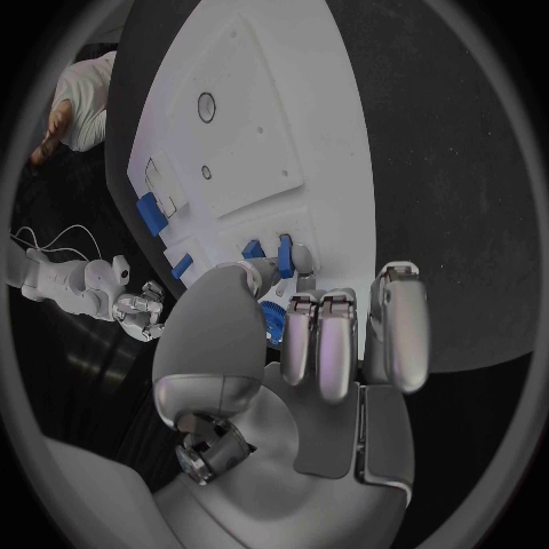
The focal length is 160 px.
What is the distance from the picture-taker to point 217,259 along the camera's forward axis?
0.227m

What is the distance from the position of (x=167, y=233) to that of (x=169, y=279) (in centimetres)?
25.0

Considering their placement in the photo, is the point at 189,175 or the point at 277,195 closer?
the point at 277,195

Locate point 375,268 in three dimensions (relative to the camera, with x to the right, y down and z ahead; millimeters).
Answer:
(95, -5, 127)

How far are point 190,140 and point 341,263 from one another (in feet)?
0.598

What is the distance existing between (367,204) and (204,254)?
230mm

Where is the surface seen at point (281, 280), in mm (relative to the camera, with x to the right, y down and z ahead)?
(8, 5, 189)

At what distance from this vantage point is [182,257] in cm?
25.8

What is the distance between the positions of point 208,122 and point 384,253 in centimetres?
18.0

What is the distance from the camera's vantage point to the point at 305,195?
4.57 inches

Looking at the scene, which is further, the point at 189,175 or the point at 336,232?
the point at 189,175

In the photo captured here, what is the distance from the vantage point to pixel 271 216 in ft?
0.445

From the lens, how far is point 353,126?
0.243 feet

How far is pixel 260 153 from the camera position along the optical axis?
10.4 cm

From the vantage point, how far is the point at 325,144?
8.8 centimetres

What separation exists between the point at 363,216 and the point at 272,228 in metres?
0.079

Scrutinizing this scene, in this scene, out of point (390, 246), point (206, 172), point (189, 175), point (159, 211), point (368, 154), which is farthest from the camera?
point (159, 211)

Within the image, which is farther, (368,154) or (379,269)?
(379,269)

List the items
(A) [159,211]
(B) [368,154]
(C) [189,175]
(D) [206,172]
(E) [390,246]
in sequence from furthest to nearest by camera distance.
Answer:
(A) [159,211] > (C) [189,175] > (D) [206,172] > (E) [390,246] > (B) [368,154]

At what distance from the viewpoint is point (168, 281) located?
482 millimetres

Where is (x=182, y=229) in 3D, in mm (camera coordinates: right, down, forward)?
(-156, -62, 229)

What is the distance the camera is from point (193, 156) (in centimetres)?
12.9
